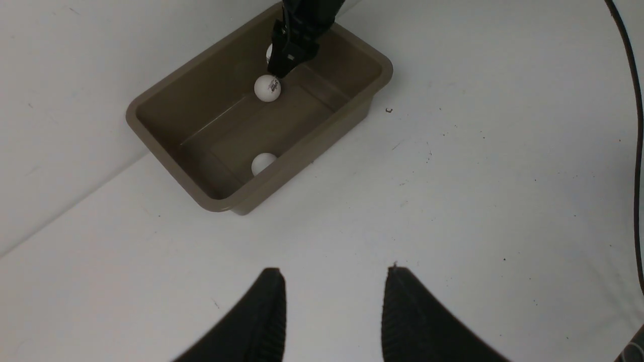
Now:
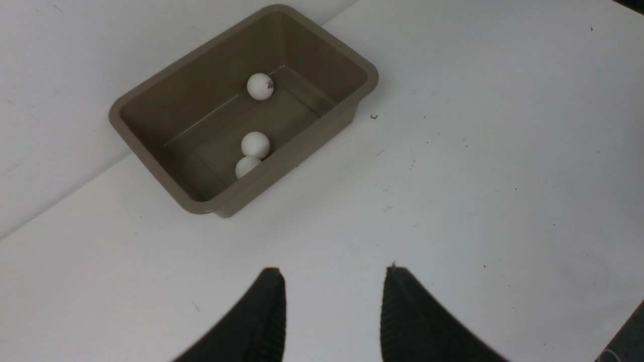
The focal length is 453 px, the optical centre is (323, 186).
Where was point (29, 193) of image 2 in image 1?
[50, 194]
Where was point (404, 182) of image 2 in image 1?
[420, 176]
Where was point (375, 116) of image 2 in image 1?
[390, 110]
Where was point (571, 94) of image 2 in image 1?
[591, 83]
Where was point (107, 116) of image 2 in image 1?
[124, 117]
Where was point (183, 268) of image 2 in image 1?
[202, 265]
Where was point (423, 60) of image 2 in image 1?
[438, 52]
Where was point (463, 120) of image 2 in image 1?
[479, 112]
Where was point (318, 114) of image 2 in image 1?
[332, 110]
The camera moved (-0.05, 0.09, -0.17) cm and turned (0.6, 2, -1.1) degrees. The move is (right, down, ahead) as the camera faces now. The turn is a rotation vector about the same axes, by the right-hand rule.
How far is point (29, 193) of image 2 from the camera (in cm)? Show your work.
In image 1: (50, 194)
Lens distortion: small
Corrected for the turn = (50, 194) rotated by (-0.6, -2, 1.1) degrees = (28, 193)
Parallax in x = 28 − 29 = -1 px, too small to triangulate
Depth ≈ 59.2 cm
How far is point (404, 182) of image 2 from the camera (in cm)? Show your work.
In image 1: (420, 176)
Lens distortion: small
Corrected for the turn = (420, 176) rotated by (-0.6, -2, 1.1) degrees = (404, 182)
Parallax in x = 404 − 404 = 0 px, too small to triangulate
Depth ≈ 60.7 cm
